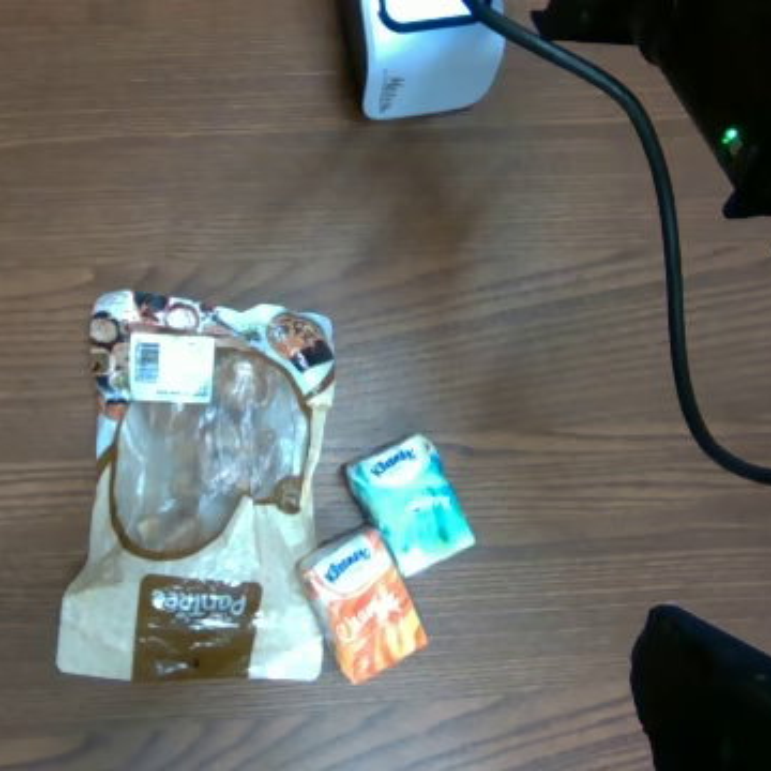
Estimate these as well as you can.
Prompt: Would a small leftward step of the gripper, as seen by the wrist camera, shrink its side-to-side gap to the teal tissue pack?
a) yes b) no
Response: b

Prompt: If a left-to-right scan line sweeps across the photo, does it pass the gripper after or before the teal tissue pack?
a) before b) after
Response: a

